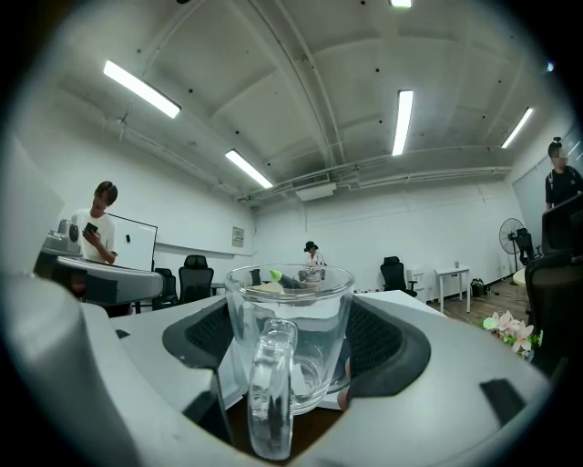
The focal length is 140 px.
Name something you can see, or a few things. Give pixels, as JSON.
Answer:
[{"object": "clear glass cup", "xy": [290, 338]}]

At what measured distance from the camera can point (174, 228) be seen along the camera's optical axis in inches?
89.68

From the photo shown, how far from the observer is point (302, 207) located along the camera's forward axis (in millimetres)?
3924

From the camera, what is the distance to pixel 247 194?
3642 mm

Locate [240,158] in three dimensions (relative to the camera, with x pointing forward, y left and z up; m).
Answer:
(2.066, 0.874, 1.230)

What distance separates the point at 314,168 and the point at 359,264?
8.547 ft

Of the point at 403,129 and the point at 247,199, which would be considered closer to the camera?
the point at 403,129

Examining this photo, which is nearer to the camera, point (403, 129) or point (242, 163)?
point (403, 129)

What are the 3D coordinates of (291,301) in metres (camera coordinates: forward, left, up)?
(0.064, 0.000, -0.035)

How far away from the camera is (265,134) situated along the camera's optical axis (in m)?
2.302

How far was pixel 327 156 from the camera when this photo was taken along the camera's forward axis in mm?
2783

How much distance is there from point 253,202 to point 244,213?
0.492 m

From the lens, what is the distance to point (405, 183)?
2.724m

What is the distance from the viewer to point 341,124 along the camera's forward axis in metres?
2.179

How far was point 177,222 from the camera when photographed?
7.679ft

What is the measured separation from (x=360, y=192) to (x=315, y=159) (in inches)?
55.38

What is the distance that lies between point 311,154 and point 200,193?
2760 mm

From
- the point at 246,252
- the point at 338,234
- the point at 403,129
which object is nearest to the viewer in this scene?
the point at 403,129
